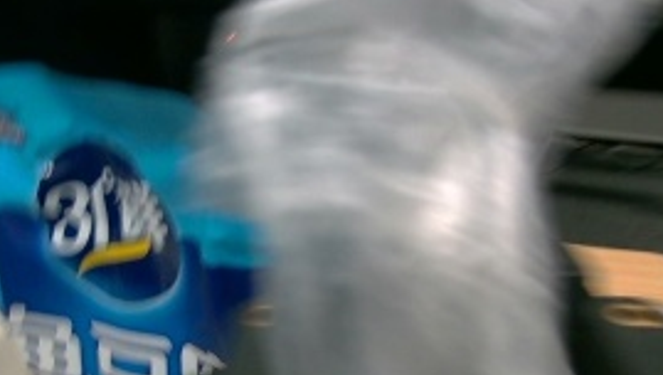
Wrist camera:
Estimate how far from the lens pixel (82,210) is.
20.5 cm from the camera.

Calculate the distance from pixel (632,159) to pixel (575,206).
Estimated: 39.7 cm.

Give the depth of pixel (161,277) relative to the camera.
Looks like 20.0 cm.

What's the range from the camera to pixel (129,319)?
Roughly 20.9 cm from the viewpoint.

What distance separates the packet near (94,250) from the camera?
20.7 cm or so.

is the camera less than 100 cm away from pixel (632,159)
No.

